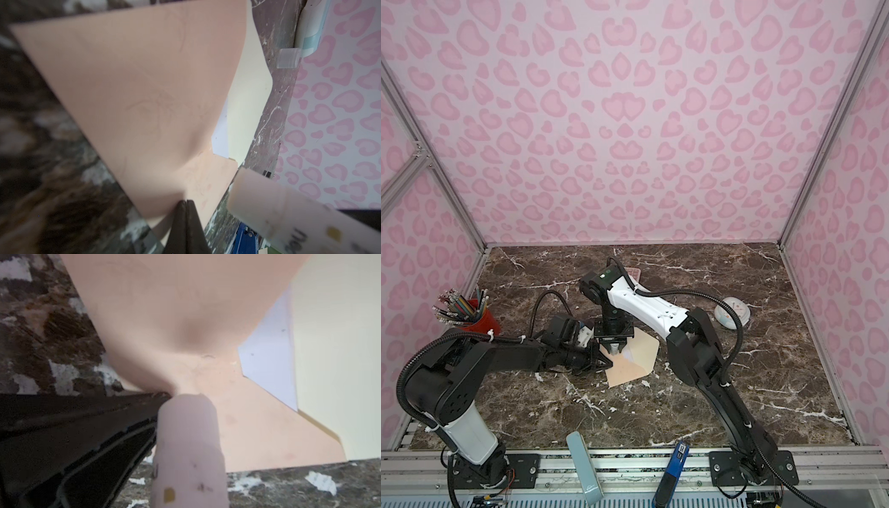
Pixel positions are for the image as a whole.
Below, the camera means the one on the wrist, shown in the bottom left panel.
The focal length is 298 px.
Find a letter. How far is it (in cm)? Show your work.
Pixel: (270, 354)
Edge pixels: (239, 353), (293, 350)
Size in pixels = √((293 − 239)² + (353 − 350)²) = 54 px
Physical size ≈ 2.5 cm
Distance from the camera = focal length × physical size / size in pixels = 298 × 2.5 / 54 = 13.8 cm
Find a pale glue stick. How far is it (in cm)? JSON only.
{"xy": [187, 464], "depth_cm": 9.0}
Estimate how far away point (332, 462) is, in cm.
17.4
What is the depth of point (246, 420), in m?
0.16
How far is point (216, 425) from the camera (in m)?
0.11
